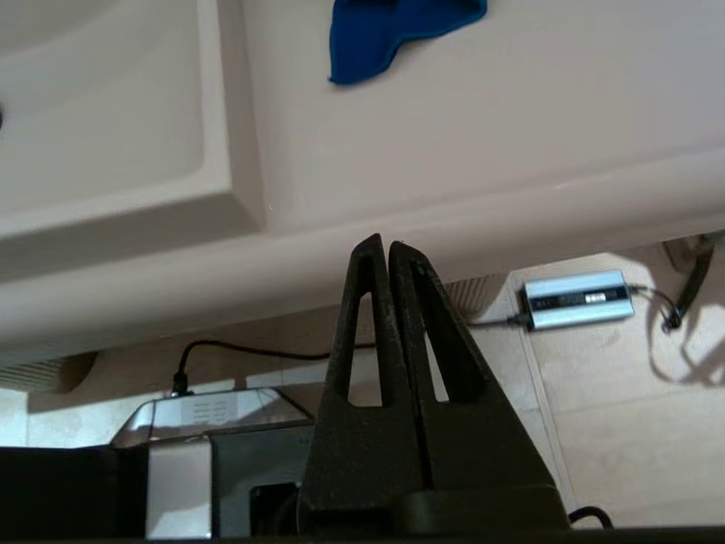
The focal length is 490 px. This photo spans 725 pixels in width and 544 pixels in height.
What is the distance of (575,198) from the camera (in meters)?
0.315

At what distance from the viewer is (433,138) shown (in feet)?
1.137

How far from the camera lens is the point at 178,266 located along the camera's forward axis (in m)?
0.340

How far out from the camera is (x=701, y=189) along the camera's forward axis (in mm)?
312

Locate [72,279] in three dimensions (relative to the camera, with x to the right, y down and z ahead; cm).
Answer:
(-20.8, 0.6, 34.5)

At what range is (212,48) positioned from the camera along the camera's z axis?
0.324 m

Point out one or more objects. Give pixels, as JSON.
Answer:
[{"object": "table", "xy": [513, 137]}]

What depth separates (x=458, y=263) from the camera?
0.329m

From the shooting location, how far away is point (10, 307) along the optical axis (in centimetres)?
34.4

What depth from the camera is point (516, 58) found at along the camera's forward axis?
1.171ft
